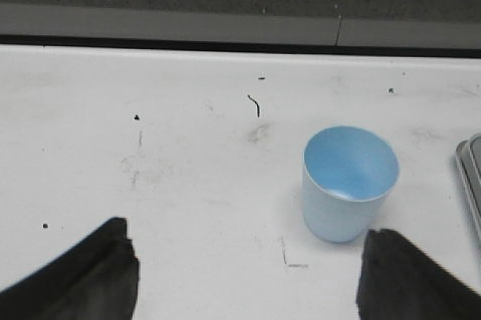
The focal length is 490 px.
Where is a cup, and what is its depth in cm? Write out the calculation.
Location: (350, 167)
Endpoints: (347, 240), (353, 126)
Span in the image = √((353 - 347)² + (240 - 126)²) = 114 px
Real span ≈ 9.7 cm
Distance from the camera = focal length × real span / span in the image = 490 × 9.7 / 114 = 41.7 cm
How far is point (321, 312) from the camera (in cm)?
38.7
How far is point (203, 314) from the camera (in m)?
0.381
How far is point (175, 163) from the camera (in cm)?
47.5
